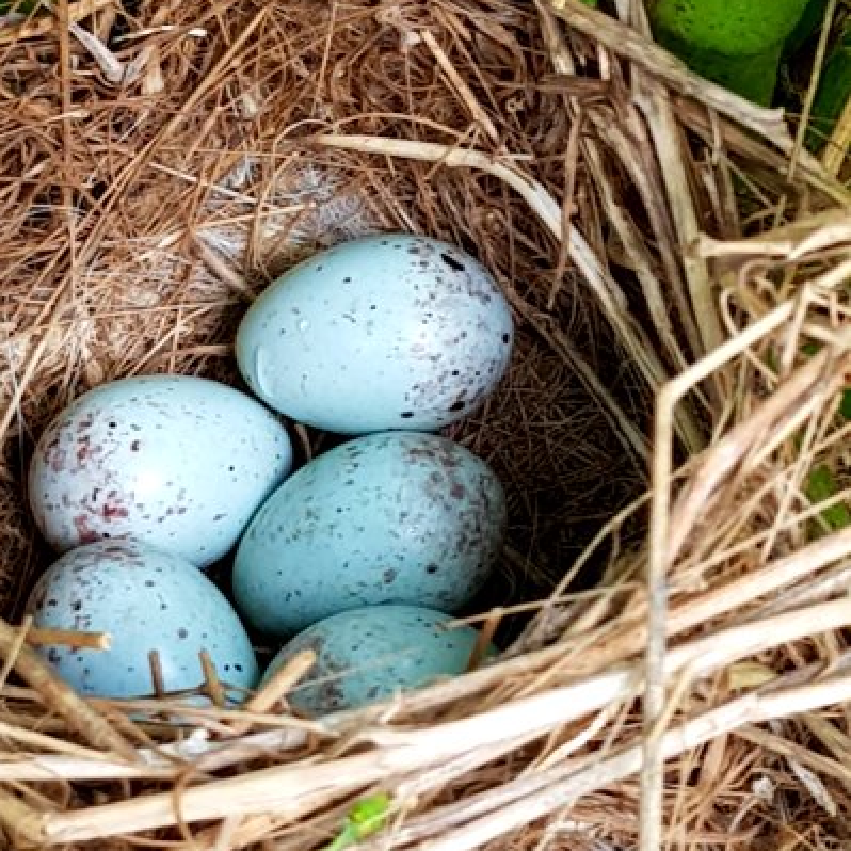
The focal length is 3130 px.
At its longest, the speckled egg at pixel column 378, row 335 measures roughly 3.0 cm.
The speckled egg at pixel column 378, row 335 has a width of 2.1 cm.
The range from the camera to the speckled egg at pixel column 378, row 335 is 33.6 cm.
